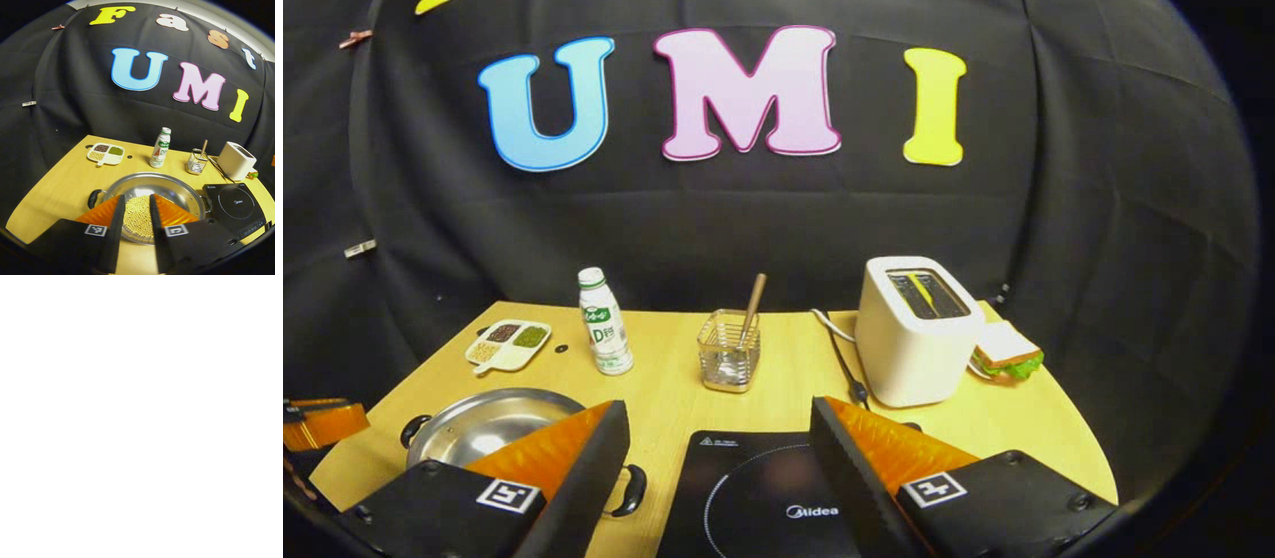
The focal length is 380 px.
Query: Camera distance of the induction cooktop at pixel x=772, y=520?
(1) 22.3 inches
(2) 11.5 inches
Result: (2)
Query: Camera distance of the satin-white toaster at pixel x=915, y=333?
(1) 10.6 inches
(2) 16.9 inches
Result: (2)
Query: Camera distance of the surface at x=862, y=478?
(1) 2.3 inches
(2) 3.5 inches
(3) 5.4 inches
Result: (2)
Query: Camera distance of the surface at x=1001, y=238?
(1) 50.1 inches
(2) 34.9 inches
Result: (2)
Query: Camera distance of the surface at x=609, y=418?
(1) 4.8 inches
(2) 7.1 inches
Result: (1)
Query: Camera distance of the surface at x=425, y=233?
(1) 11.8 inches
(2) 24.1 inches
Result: (2)
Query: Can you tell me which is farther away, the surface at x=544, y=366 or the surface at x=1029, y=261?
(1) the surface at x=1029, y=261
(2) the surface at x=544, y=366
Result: (1)
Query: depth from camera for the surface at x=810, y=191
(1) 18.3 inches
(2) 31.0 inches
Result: (2)
